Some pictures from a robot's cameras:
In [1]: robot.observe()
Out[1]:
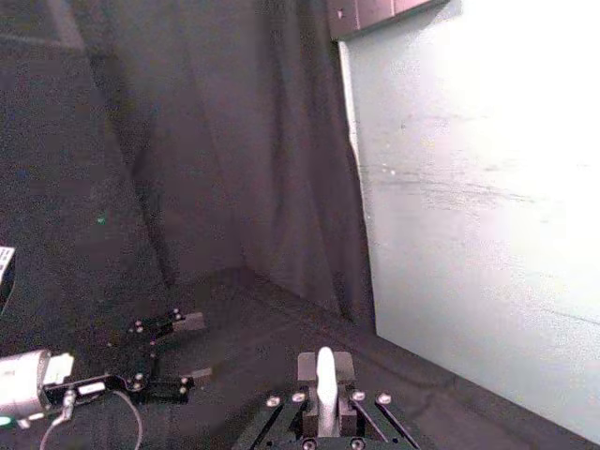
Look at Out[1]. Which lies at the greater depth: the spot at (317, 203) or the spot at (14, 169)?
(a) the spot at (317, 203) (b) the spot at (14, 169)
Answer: a
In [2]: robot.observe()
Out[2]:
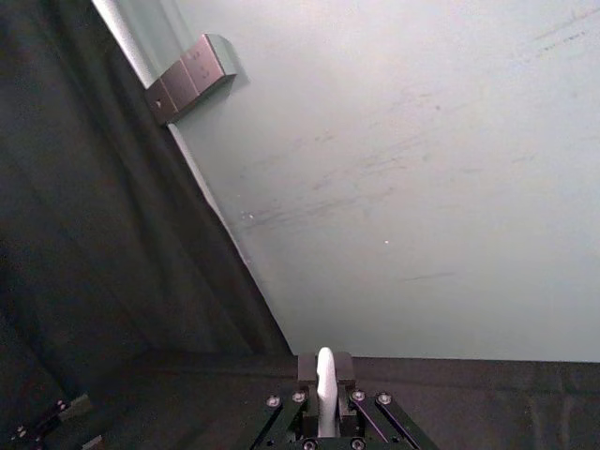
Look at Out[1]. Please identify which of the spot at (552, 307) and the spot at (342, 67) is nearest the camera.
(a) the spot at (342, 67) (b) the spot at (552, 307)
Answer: b
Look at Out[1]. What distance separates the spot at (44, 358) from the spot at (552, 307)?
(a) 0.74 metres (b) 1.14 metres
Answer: a
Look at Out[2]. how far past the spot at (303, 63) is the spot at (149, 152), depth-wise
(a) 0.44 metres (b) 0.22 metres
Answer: b
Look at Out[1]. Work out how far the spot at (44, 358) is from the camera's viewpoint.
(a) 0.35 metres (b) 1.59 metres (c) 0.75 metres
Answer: a
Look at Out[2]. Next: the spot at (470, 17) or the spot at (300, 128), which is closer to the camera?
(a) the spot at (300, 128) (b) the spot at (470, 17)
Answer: b
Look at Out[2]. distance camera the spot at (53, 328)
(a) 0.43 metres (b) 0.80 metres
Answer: b
